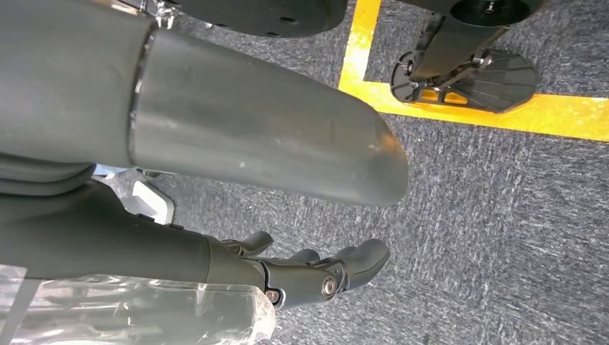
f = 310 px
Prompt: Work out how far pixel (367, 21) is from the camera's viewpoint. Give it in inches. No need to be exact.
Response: 28

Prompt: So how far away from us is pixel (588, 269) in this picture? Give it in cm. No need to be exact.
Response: 48

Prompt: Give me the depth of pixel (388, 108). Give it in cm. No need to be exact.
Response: 68

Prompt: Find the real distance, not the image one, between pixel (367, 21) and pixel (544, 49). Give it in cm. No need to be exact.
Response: 35

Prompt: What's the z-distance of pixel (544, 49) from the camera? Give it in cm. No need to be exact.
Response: 51

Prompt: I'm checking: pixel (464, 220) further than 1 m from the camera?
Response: Nope

